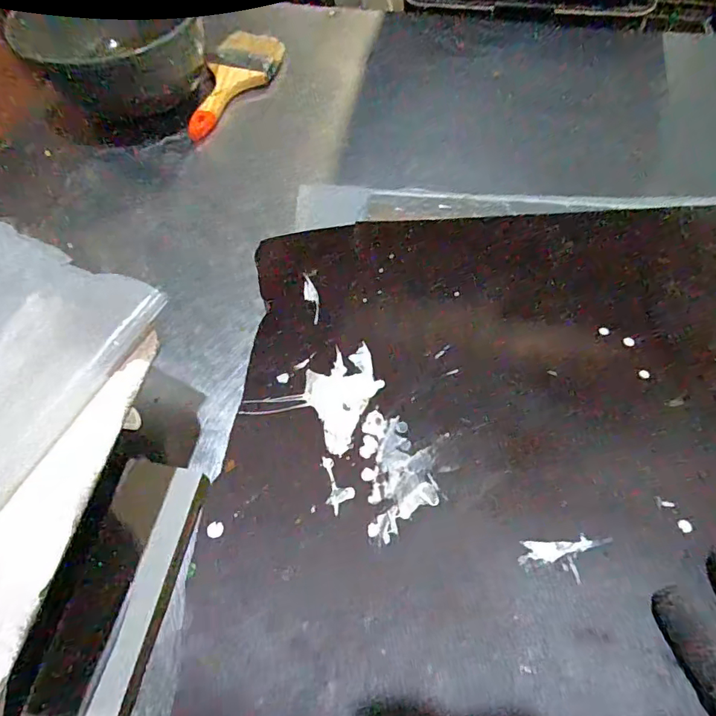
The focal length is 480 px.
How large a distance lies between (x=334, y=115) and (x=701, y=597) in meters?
0.74

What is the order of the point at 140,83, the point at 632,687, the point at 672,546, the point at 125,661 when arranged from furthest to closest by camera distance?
the point at 140,83 > the point at 125,661 > the point at 672,546 > the point at 632,687

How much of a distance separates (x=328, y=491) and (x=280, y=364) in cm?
11.5

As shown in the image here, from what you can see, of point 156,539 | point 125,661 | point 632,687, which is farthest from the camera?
point 156,539

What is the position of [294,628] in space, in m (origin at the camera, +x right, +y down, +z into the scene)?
(-0.037, 0.158, 0.278)

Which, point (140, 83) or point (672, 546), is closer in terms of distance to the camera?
point (672, 546)

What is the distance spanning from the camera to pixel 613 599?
270mm

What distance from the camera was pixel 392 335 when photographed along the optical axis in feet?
1.31

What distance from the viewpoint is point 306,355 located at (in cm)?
39.2

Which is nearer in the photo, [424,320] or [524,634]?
[524,634]

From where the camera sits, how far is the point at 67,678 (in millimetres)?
346

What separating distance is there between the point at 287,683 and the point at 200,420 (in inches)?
10.48

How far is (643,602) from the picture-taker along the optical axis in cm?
26.6

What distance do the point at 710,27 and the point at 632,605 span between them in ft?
2.77

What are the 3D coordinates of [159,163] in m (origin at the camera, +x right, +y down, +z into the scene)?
(-0.263, -0.256, 0.631)

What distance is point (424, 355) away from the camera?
1.265ft

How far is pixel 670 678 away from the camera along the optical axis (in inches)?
9.70

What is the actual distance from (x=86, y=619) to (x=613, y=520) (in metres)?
0.38

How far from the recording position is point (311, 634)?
27.8cm

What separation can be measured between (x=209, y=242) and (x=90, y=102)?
243 millimetres

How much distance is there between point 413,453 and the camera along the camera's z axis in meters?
0.34

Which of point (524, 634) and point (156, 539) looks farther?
point (156, 539)

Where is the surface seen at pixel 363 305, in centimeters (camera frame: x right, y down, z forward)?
(0.5, -4.6, 41.9)
